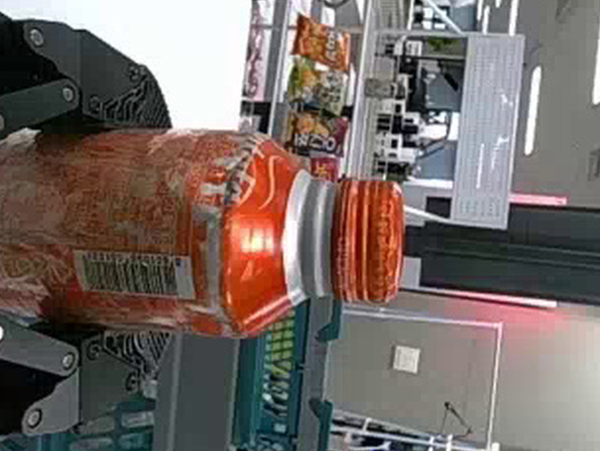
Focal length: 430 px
The depth at the spot at x=461, y=237 is 57 in.
The z-distance from the camera to the spot at x=408, y=121 is 319 in.
Compared with the spot at x=213, y=426, the spot at x=435, y=138 is farther from the lens by 303 in.
The real-world distance between the spot at x=408, y=121 and the orange bottle at x=117, y=229 is approximately 335 in.
The orange bottle at x=117, y=229 is at a depth of 5 in.
